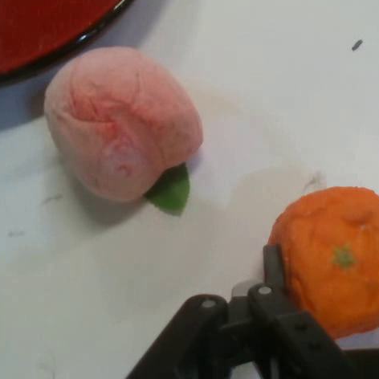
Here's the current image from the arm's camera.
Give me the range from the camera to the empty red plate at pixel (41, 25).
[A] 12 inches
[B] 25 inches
A
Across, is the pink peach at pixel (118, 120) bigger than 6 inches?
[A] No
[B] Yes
A
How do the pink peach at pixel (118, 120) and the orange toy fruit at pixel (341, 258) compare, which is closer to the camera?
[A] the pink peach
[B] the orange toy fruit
B
